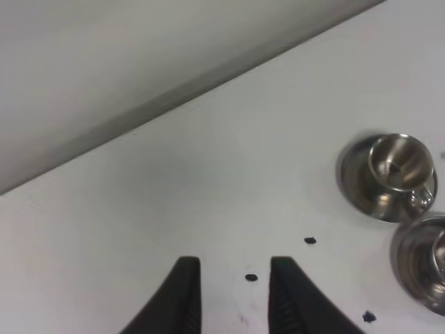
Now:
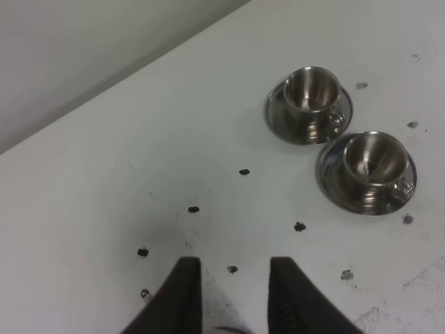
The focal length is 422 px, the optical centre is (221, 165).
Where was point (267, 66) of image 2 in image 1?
[342, 116]
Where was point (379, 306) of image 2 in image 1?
out of view
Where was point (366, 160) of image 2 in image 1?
out of view
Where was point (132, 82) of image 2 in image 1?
[189, 112]
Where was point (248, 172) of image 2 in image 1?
[314, 241]
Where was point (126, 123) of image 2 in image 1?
[180, 161]
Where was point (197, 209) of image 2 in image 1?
[255, 277]
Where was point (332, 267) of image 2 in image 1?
out of view
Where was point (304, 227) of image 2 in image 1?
[374, 317]
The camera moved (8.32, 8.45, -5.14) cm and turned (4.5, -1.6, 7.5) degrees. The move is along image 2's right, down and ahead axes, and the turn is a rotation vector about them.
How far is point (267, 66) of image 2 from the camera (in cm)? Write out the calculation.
Same point in image 1: (342, 116)
Lens distortion: small
Corrected for the turn = (342, 116) rotated by (-4.5, 1.6, -7.5) degrees = (349, 133)
Parallax in x = 349 - 267 = 82 px
Pixels from centre = 349 - 221 = 128 px
Depth = (focal length × move right - pixels from centre × move ahead) / parallax = (422 × 8.32 - 128 × (-5.14)) / 82 = (3511.04 - (-657.92)) / 82 = 4168.96 / 82 = 50.8 cm
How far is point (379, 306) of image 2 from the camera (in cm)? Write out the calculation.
Same point in image 1: out of view, so can't triangulate
Depth by eye ≈ 37.6 cm
